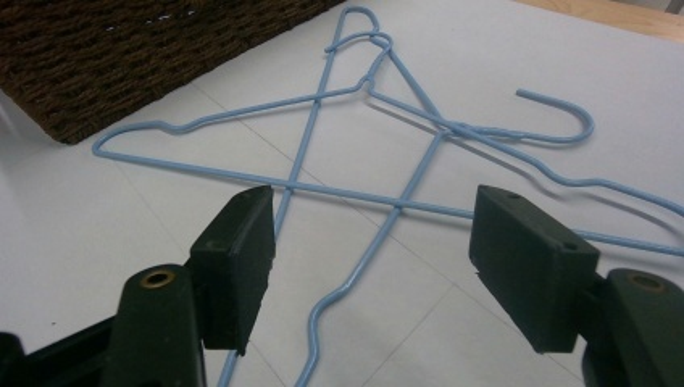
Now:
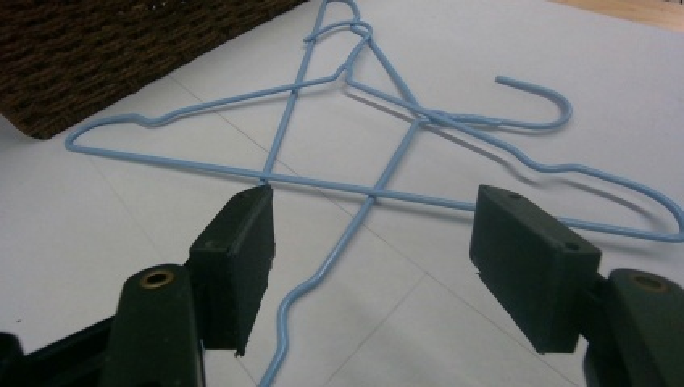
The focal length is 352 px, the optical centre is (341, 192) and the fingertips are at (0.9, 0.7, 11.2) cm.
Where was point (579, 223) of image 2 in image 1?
[604, 237]
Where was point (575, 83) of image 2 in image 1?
[596, 97]
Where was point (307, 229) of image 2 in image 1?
[334, 238]
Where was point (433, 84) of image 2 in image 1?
[454, 97]
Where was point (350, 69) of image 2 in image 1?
[372, 80]
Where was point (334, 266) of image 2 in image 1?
[363, 276]
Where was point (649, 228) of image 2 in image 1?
[675, 243]
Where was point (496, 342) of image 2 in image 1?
[524, 354]
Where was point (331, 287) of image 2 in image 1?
[360, 296]
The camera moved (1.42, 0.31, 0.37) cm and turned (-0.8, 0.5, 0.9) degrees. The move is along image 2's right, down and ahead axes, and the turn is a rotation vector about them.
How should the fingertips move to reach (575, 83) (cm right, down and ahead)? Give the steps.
Match in image 1: (596, 97)
Lens distortion: small
Without the rotation = (596, 97) rotated by (0.8, -0.5, -0.9) degrees = (591, 88)
Disparity in x = 591 - 575 = 16 px
Pixels from centre = 591 - 341 = 250 px
Depth = (focal length · move right - pixels from centre · move ahead) / disparity = (352 · 1.42 - 250 · 0.37) / 16 = (499.84 - 92.5) / 16 = 407.34 / 16 = 25.5 cm
Right of the camera ≈ 17.1 cm
Down from the camera ≈ -8.1 cm
Offset = (right, down, depth) - fingertips = (17.1, -8.1, 25.5) - (0.9, 0.7, 11.2) = (16.2, -8.8, 14.3) cm
Between the fingers? no
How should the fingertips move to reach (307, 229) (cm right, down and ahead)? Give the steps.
Match in image 1: (334, 238)
Lens distortion: small
Without the rotation = (334, 238) rotated by (0.8, -0.5, -0.9) degrees = (332, 233)
Disparity in x = 332 - 307 = 25 px
Pixels from centre = 332 - 341 = -9 px
Depth = (focal length · move right - pixels from centre · move ahead) / disparity = (352 · 1.42 - (-9) · 0.37) / 25 = (499.84 - (-3.33)) / 25 = 503.17 / 25 = 20.1 cm
Right of the camera = (x - centre x) · depth / focal length = (307 - 341) · 20.1 / 352 = -1.9 cm
Down from the camera = (y - centre y) · depth / focal length = (229 - 192) · 20.1 / 352 = 2.1 cm
Offset = (right, down, depth) - fingertips = (-1.9, 2.1, 20.1) - (0.9, 0.7, 11.2) = (-2.8, 1.4, 8.9) cm
Between the fingers? no
